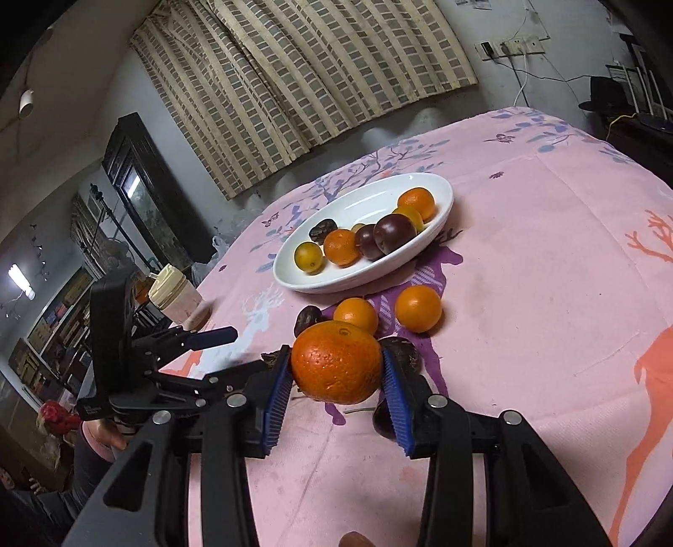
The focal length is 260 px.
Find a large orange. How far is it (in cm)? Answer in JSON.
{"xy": [336, 361], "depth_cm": 10.3}
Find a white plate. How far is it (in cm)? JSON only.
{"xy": [437, 223], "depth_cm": 22.3}
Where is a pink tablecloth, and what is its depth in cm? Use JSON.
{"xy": [546, 261], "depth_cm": 15.9}
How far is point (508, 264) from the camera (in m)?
0.182
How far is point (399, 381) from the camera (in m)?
0.091
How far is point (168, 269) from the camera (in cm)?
40.1
